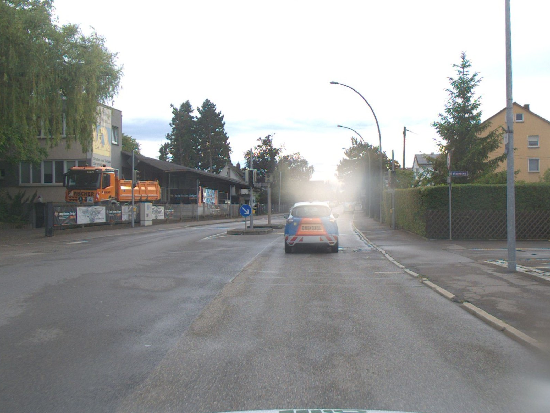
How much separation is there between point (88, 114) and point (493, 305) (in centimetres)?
2259

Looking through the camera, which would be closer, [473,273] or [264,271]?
[473,273]

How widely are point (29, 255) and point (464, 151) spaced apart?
77.7 ft

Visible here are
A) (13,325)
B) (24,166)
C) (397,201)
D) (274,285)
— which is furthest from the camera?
(24,166)

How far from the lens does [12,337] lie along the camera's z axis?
21.0 ft

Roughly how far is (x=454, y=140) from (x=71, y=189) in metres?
22.1

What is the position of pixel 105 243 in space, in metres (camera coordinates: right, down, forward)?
(-6.15, 1.27, 20.40)

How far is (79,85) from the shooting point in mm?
25746

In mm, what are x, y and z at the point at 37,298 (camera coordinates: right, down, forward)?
(-3756, 1381, 8931)

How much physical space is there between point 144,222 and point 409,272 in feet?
81.0

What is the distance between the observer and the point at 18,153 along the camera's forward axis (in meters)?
35.4

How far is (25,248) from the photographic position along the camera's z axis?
762 inches

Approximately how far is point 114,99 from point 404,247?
17344 millimetres

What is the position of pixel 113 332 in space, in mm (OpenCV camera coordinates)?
(-1863, 1389, 6509)

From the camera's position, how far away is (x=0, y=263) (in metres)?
13.8

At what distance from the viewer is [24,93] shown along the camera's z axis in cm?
2488

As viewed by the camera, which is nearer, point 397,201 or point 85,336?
point 85,336

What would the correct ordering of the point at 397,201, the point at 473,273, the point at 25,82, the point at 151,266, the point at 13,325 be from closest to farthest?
the point at 13,325 → the point at 473,273 → the point at 151,266 → the point at 25,82 → the point at 397,201

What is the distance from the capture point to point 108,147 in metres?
41.9

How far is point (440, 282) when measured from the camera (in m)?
10.3

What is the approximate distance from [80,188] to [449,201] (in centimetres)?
2117

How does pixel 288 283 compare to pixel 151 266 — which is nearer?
pixel 288 283

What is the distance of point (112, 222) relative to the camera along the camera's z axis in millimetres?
30584
